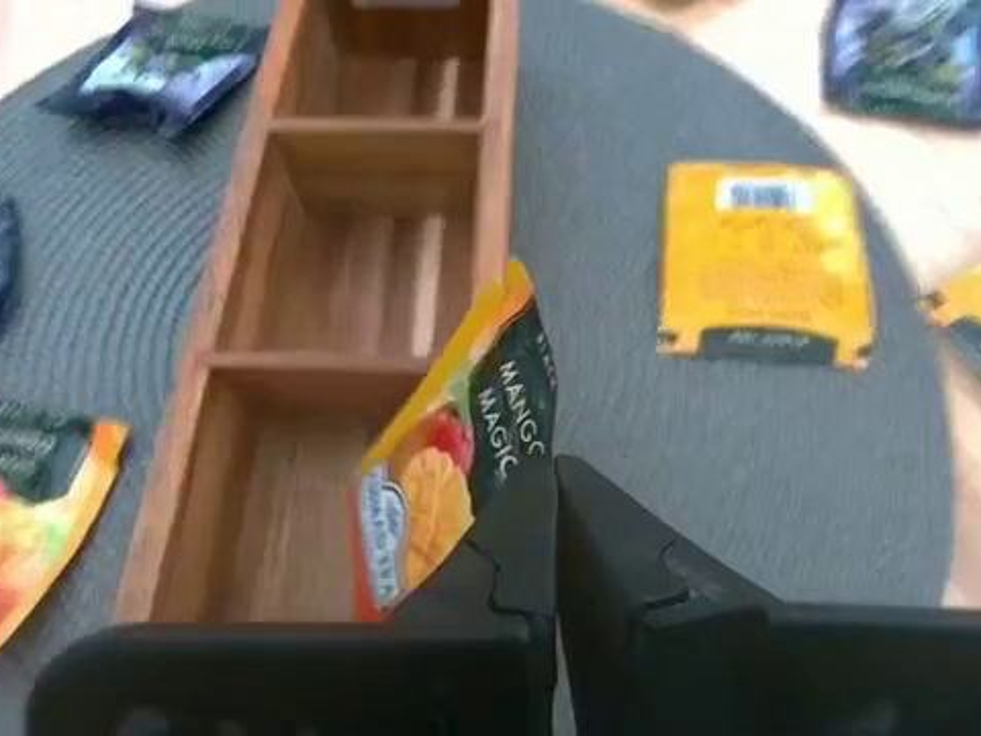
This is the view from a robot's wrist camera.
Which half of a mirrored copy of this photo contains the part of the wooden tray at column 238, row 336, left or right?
Right
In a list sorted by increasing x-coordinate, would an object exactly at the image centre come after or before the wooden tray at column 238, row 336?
After
